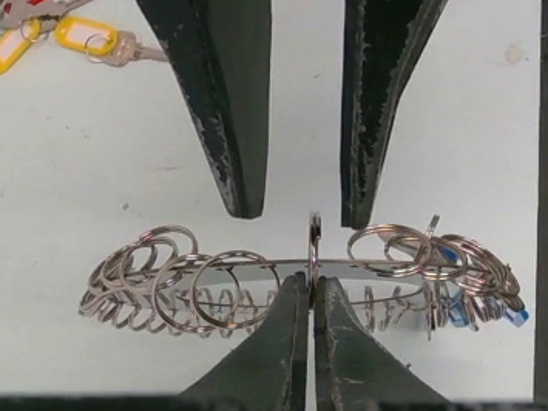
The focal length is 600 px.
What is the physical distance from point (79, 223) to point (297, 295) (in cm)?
29.1

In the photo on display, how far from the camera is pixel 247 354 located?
96 millimetres

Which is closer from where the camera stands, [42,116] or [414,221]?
[414,221]

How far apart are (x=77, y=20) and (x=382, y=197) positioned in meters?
0.24

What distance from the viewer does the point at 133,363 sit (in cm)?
35.7

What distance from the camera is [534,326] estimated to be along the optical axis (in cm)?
31.6

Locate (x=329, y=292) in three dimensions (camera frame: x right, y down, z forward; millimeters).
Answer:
(12, 19, 129)

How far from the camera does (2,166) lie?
0.41m

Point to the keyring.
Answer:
(207, 281)

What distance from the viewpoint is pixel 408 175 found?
352 millimetres

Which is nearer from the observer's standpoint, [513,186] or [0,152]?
[513,186]

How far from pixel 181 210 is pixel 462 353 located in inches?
7.29

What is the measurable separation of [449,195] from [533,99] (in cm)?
7.7

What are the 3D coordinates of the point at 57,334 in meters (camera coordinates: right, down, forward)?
(-0.130, 0.078, 0.372)

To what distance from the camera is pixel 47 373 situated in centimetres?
36.7

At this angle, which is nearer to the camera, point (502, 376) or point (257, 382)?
point (257, 382)

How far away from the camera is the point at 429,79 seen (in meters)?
0.36

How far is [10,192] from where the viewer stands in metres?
0.41
